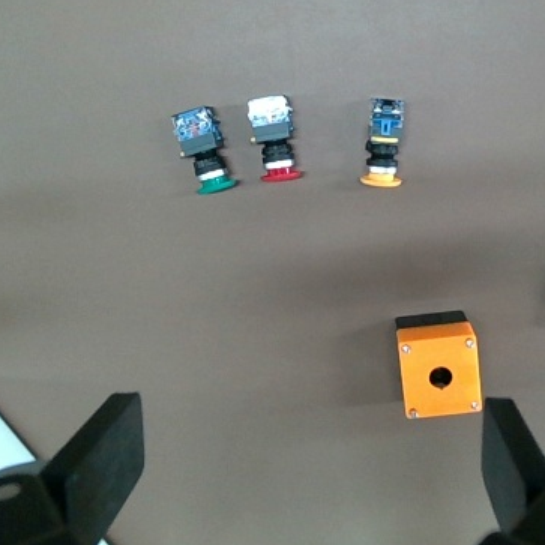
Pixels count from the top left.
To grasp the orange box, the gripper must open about 71 mm.
